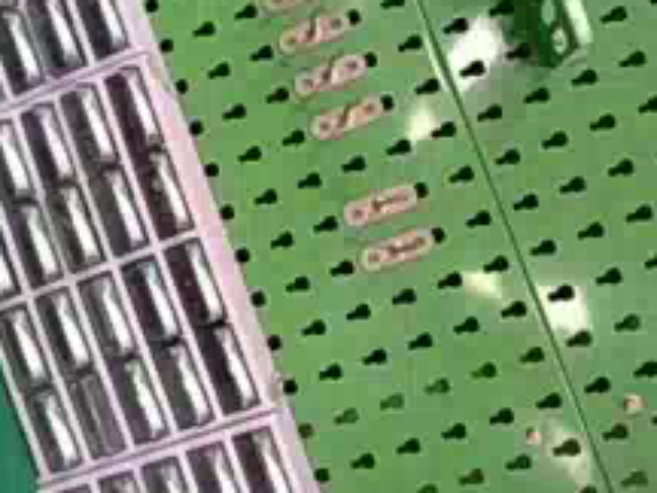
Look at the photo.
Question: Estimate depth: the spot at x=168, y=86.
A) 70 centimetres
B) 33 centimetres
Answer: A) 70 centimetres

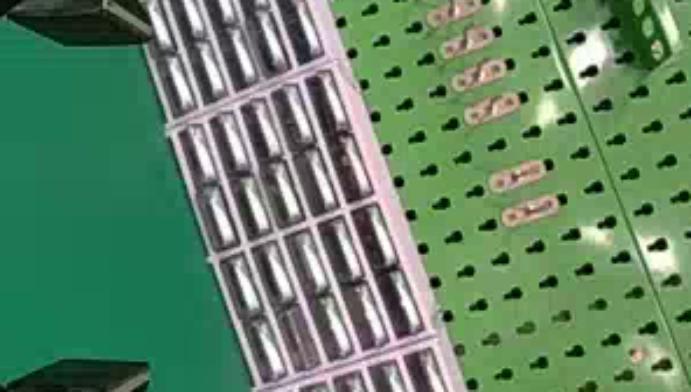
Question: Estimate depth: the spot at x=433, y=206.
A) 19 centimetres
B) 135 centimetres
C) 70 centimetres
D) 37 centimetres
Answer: C) 70 centimetres

